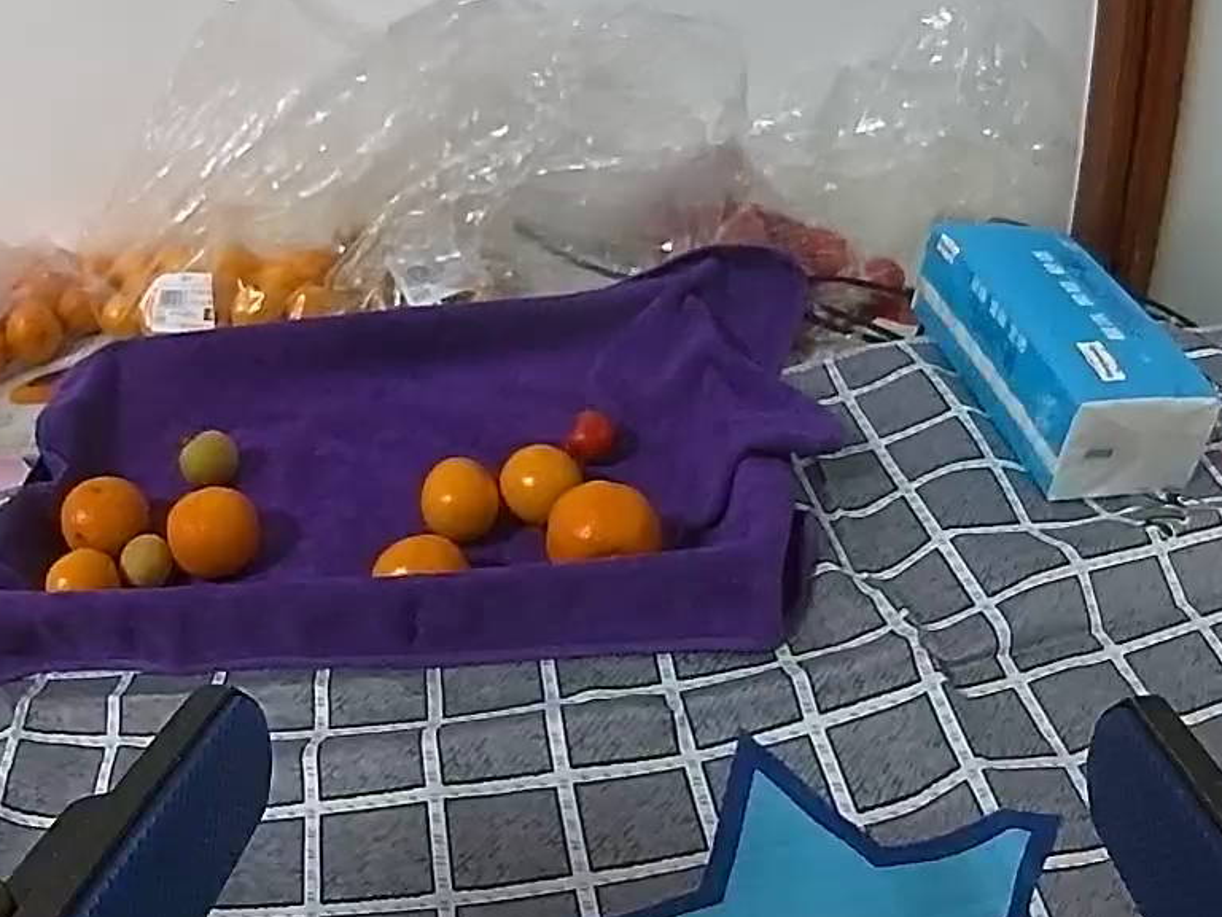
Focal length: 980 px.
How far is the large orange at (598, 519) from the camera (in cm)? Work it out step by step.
Real size ≈ 4.1 cm
Opposite edges: (546, 526), (655, 512)
Size in pixels = sqrt((655 - 546)^2 + (526 - 512)^2) = 110 px
Distance from the camera = focal length * real size / size in pixels = 980 * 4.1 / 110 = 36.5 cm
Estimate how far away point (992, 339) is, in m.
0.44
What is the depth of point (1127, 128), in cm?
64.7
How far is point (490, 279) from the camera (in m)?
0.53
